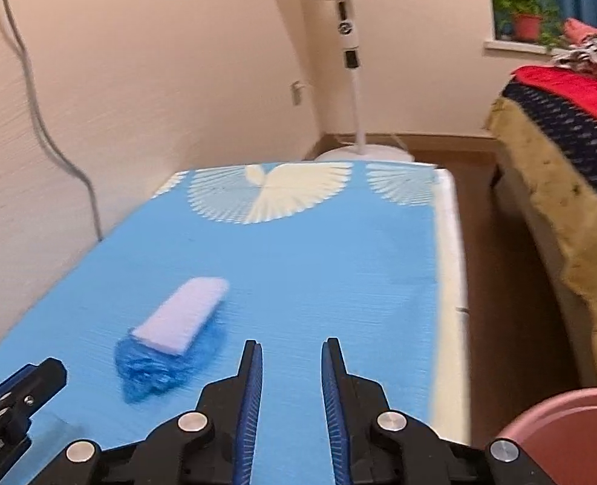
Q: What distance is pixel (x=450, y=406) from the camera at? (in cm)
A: 21.3 cm
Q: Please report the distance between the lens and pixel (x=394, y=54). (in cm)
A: 133.9 cm
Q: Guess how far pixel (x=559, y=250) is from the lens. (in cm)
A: 53.8 cm
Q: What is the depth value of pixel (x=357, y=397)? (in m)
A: 0.087 m
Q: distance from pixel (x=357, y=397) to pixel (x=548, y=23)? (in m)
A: 1.986 m
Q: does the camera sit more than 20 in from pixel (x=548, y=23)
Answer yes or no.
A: yes
